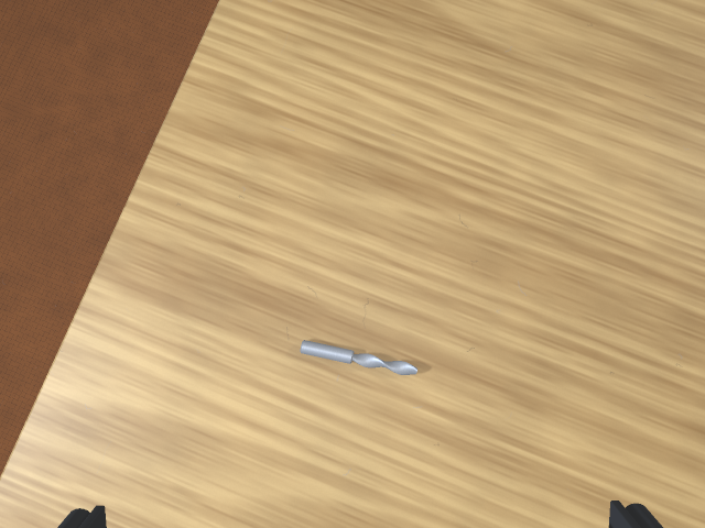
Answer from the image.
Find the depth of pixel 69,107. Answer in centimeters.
Maybe 126.3cm.
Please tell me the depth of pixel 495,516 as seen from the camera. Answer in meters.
The depth is 0.371m.
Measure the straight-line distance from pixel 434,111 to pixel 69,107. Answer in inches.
Somewhere around 43.8in.
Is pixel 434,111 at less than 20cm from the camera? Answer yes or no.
No
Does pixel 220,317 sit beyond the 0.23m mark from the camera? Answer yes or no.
Yes
